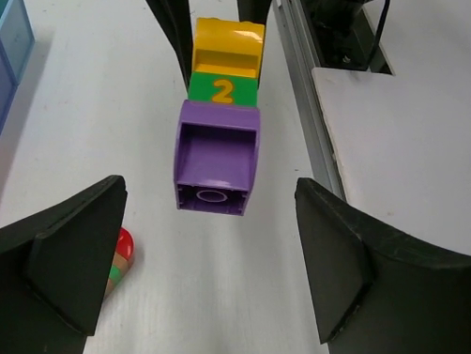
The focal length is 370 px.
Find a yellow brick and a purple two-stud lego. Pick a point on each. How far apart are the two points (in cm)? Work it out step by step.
Yellow brick: pixel (227, 47), depth: about 17.2 cm
Purple two-stud lego: pixel (217, 145), depth: about 14.9 cm
Gap in the image plane: about 4.6 cm
Depth gap = 17.2 - 14.9 = 2.3 cm
Straight-line distance = sqrt(gap in the image plane^2 + depth gap^2) = sqrt(4.6^2 + 2.3^2) = 5.1 cm
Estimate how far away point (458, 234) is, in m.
0.41
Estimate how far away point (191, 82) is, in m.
0.17
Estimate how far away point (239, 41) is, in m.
0.17
